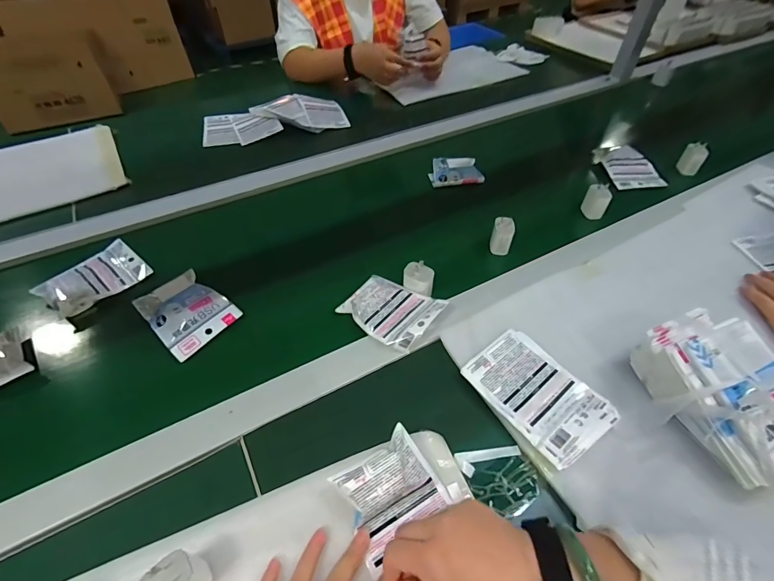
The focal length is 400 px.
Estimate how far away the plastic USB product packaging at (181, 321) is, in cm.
55.5
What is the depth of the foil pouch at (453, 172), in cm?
78.2
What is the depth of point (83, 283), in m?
0.587
